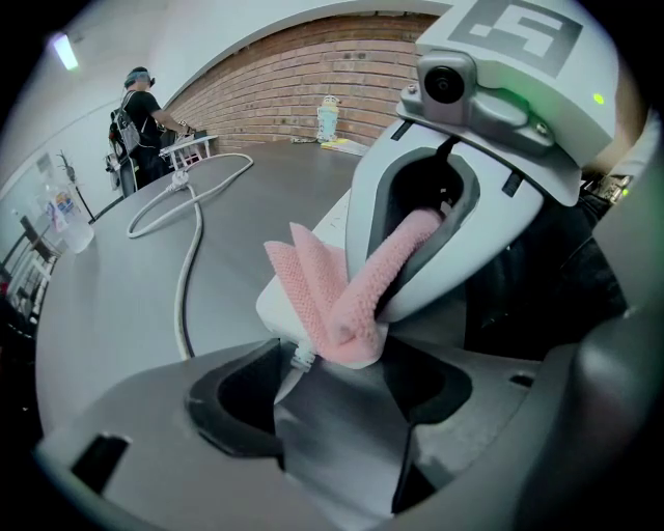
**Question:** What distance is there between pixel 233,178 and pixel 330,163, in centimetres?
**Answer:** 26.1

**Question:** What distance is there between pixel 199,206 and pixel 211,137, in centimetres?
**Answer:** 182.5

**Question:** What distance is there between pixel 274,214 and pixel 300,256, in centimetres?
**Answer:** 12.8

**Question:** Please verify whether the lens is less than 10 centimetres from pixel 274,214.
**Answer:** No.

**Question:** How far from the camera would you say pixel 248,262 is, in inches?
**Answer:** 5.8

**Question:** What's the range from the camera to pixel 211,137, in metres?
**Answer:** 1.102

